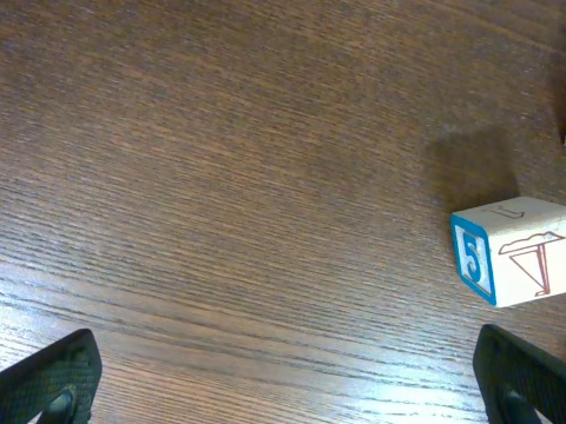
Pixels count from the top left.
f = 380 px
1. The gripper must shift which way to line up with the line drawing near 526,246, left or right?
right
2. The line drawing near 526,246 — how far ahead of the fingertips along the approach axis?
about 0.040 m
